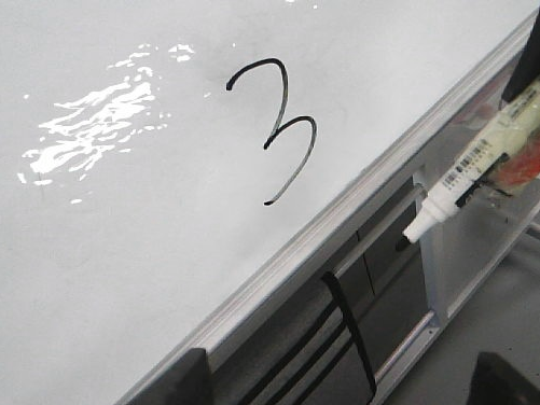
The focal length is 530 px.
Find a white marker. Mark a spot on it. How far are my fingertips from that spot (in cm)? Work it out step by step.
Where the fingertips would meet: at (339, 387), depth ~ 11.6 cm
White marker: at (504, 135), depth ~ 20.2 cm
Forward = object depth - fingertip depth = 20.2 - 11.6 = 8.6 cm
Right of the fingertips ~ 6.2 cm
Down from the fingertips ~ -7.2 cm
Distance = sqrt(forward**2 + right**2 + down**2) = sqrt(8.6**2 + 6.2**2 + (-7.2)**2) = 12.8 cm
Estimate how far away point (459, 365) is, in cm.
117.8
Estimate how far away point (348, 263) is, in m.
0.503
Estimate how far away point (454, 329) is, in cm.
123.5
